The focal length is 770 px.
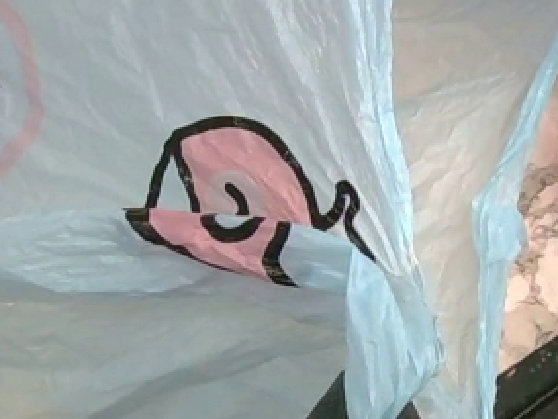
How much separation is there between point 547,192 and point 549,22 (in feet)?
0.613

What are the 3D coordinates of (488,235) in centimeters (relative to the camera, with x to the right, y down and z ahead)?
(7.9, 1.0, 28.2)

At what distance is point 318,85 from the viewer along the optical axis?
0.135 m

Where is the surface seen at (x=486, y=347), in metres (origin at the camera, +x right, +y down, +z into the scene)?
(0.073, 0.048, 0.261)

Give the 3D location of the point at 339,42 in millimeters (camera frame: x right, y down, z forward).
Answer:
(11, -28, 134)

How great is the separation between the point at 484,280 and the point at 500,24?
0.351ft

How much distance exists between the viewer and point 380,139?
13.0 centimetres

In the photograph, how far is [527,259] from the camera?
442mm

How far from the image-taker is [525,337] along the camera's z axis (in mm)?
425

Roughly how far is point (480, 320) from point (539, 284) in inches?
7.67

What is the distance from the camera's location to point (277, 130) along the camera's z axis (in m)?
0.139

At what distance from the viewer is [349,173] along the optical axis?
0.131 meters

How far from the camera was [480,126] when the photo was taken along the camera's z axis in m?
0.307

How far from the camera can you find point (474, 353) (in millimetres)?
256

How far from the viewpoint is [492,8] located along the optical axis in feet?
1.006
